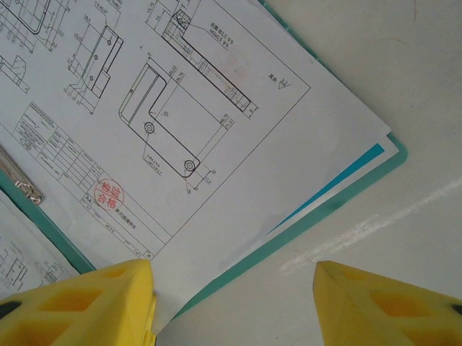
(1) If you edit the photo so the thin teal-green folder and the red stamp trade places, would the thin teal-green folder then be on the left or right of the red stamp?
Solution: right
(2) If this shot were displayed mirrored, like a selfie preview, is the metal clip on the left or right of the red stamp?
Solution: right
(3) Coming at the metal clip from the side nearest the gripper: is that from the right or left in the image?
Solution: right
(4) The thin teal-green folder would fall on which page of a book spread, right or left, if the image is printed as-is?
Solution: left
